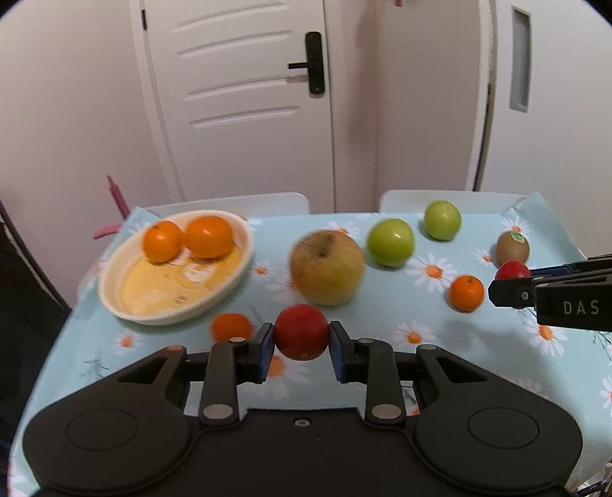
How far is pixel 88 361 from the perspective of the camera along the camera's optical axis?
0.237 meters

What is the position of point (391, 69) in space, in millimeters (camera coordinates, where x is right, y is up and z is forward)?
(295, 649, 754)

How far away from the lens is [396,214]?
1.317 feet

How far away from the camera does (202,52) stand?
0.895m

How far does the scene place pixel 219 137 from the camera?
1.158 m

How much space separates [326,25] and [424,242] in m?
1.029

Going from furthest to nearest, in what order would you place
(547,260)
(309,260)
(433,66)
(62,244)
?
1. (62,244)
2. (433,66)
3. (547,260)
4. (309,260)

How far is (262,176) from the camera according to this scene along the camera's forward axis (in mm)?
1284

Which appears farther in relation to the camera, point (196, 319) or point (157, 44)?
point (157, 44)

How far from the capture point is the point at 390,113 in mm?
866

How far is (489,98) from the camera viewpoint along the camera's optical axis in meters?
0.341

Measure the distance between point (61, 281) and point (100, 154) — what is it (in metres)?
0.474

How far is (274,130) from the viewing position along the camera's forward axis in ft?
3.728

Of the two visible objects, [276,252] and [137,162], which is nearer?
[276,252]

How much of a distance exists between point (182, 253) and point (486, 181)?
52.7 cm

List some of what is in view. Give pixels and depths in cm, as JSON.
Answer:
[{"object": "bowl", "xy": [115, 298], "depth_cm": 28.4}]

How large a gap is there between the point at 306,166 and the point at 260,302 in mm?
1071

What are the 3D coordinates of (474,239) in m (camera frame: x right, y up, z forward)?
(0.241, 0.036, 0.349)
